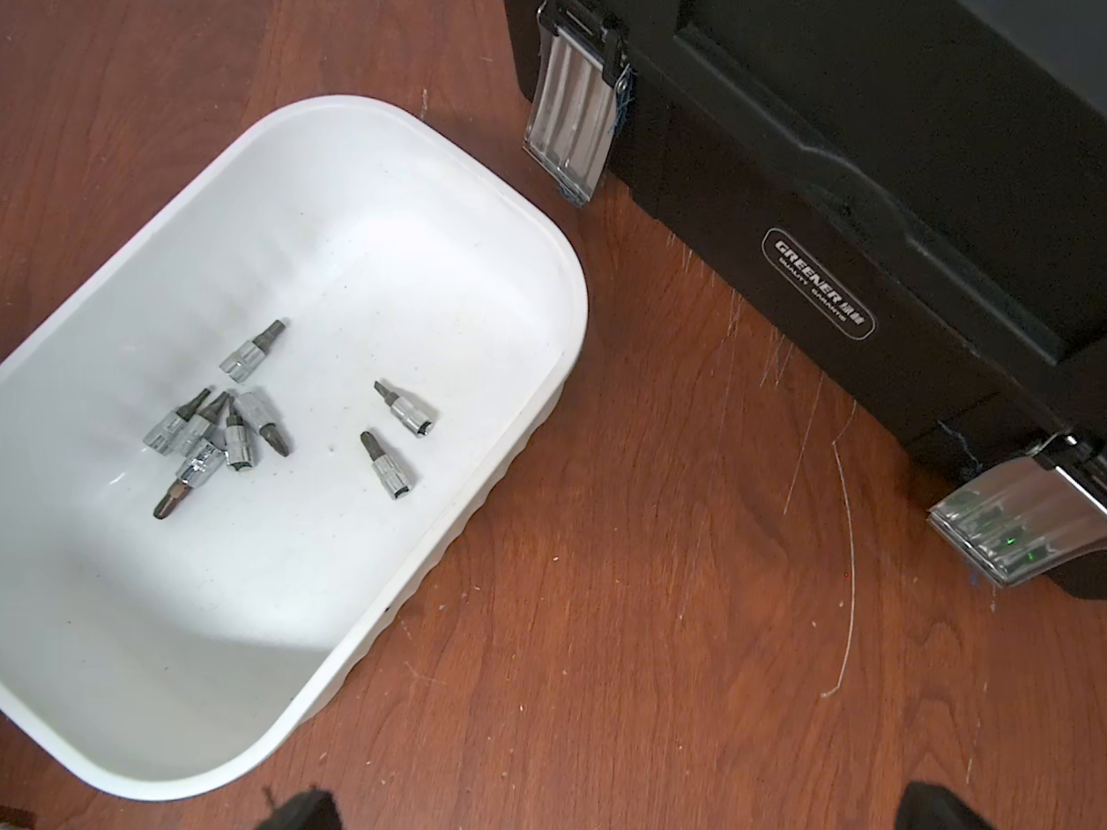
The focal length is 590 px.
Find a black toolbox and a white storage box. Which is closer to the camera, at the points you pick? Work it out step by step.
Black toolbox: pixel (1101, 205), depth ≈ 15.3 cm
White storage box: pixel (154, 642), depth ≈ 25.4 cm
Comparison: 15.3 < 25.4
Closer: black toolbox
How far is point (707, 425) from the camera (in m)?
0.295
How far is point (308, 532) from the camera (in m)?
0.270
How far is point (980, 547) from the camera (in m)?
0.257
